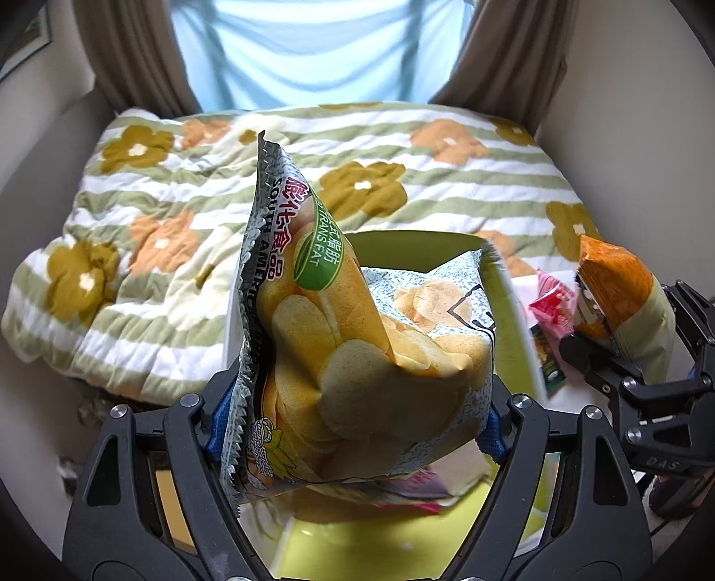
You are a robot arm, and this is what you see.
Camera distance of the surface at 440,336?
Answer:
7.5 cm.
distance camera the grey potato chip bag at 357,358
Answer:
It's about 6.1 cm away.
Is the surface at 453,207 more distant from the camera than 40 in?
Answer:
No
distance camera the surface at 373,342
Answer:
Roughly 6.2 cm from the viewpoint.
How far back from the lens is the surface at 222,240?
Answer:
Approximately 62.7 cm.
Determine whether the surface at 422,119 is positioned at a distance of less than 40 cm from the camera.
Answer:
No
